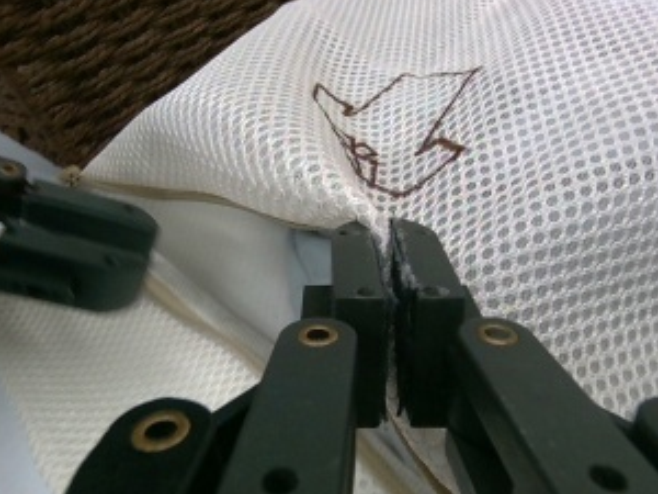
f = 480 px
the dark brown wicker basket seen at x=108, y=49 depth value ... 23.9 centimeters
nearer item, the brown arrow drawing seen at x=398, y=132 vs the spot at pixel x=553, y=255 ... the spot at pixel x=553, y=255
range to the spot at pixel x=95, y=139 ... 25.3 centimeters
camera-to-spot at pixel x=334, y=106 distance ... 16.9 centimeters
